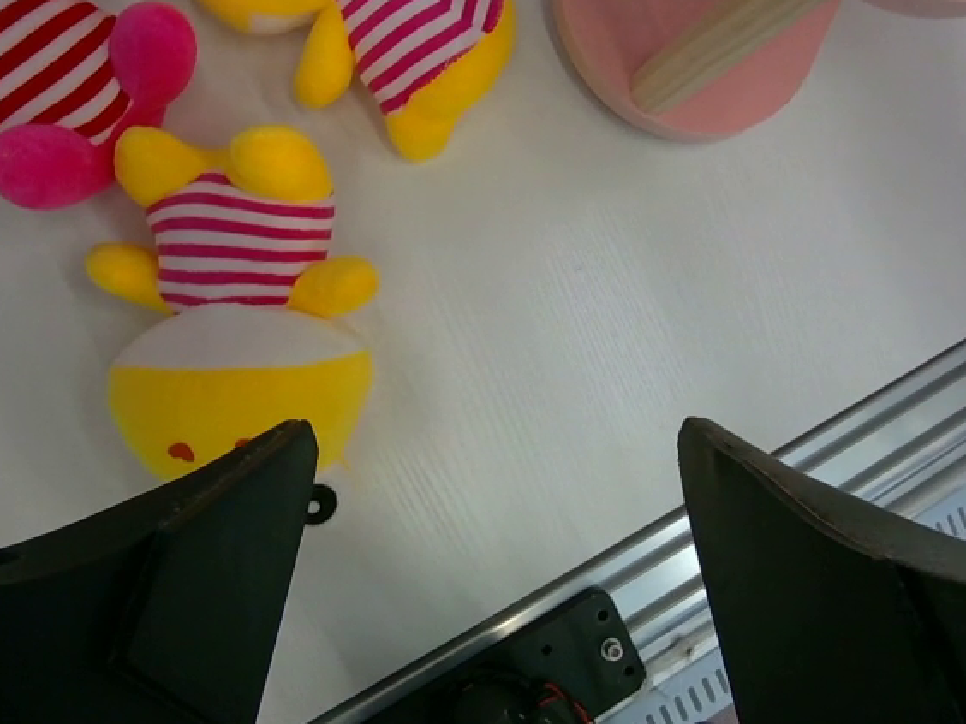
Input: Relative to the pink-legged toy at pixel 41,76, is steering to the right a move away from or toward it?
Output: Away from.
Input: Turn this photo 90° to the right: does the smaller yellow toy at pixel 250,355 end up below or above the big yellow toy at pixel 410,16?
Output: Above.
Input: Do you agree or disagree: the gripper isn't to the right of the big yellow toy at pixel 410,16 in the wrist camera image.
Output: Disagree.
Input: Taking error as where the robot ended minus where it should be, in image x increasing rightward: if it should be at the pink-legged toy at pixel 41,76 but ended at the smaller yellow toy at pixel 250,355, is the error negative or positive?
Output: Positive.
